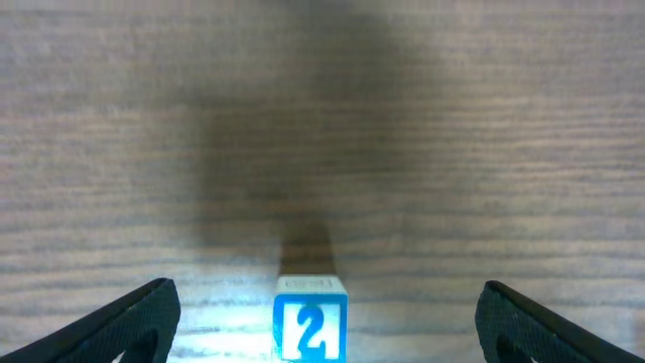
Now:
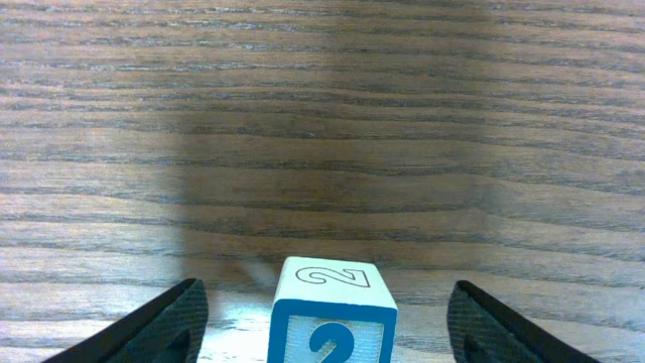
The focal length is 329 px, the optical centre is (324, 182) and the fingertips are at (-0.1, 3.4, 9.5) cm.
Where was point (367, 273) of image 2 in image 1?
[331, 280]
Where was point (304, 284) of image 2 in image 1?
[292, 288]
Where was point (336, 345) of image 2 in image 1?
[313, 319]
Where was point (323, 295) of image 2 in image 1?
[304, 292]
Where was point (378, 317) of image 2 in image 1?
[336, 300]
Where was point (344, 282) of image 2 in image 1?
[316, 286]
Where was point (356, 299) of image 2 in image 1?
[323, 292]
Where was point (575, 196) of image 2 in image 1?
[460, 220]
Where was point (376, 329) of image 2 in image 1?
[336, 307]
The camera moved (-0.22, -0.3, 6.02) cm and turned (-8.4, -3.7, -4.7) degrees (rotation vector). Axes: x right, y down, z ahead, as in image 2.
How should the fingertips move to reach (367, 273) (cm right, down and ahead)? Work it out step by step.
Match in image 1: (331, 280)
Lens distortion: small
With the camera's turn undone = (331, 280) rotated by (8.4, 3.7, 4.7) degrees = (346, 231)
Disparity in y = 231 - 273 = -42 px
Pixels from centre = 231 - 182 = 49 px
Depth = (focal length * move down - pixels from centre * move ahead) / disparity = (329 * (-0.3) - 49 * 6.02) / (-42) = (-98.7 - 294.98) / (-42) = -393.68 / (-42) = 9.4 cm
Right of the camera = (x - centre x) * depth / focal length = (367 - 324) * 9.4 / 329 = 1.2 cm
Down from the camera = (y - centre y) * depth / focal length = (273 - 182) * 9.4 / 329 = 2.6 cm
Offset = (right, down, depth) - fingertips = (1.2, 2.6, 9.4) - (-0.1, 3.4, 9.5) = (1.3, -0.8, -0.1) cm
Between the fingers? yes
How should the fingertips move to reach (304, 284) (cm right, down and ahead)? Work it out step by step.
Match in image 1: (292, 288)
Lens distortion: small
With the camera's turn undone = (292, 288) rotated by (8.4, 3.7, 4.7) degrees = (308, 235)
Disparity in y = 235 - 284 = -49 px
Pixels from centre = 235 - 182 = 53 px
Depth = (focal length * move down - pixels from centre * move ahead) / disparity = (329 * (-0.3) - 53 * 6.02) / (-49) = (-98.7 - 319.06) / (-49) = -417.76 / (-49) = 8.5 cm
Right of the camera = (x - centre x) * depth / focal length = (304 - 324) * 8.5 / 329 = -0.5 cm
Down from the camera = (y - centre y) * depth / focal length = (284 - 182) * 8.5 / 329 = 2.6 cm
Offset = (right, down, depth) - fingertips = (-0.5, 2.6, 8.5) - (-0.1, 3.4, 9.5) = (-0.4, -0.8, -1.0) cm
Between the fingers? maybe
